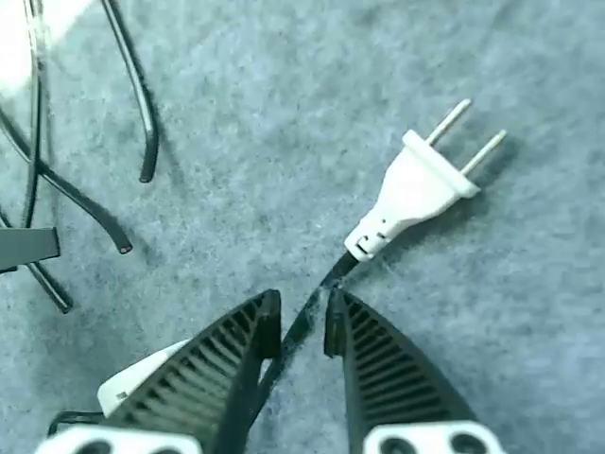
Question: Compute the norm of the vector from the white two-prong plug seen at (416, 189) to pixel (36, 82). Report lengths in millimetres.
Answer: The vector from the white two-prong plug seen at (416, 189) to pixel (36, 82) has a length of 192 millimetres.

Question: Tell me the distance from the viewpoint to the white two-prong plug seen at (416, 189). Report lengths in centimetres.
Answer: Looking through the camera, the white two-prong plug seen at (416, 189) is about 11.4 centimetres away.

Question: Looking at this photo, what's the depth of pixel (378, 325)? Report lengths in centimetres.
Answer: From where the picture was taken, pixel (378, 325) is about 10.9 centimetres away.

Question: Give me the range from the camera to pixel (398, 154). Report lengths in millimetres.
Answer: The z-distance from the camera to pixel (398, 154) is 127 millimetres.

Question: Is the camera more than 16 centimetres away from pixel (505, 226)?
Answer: no

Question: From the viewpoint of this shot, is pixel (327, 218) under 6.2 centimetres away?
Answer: no

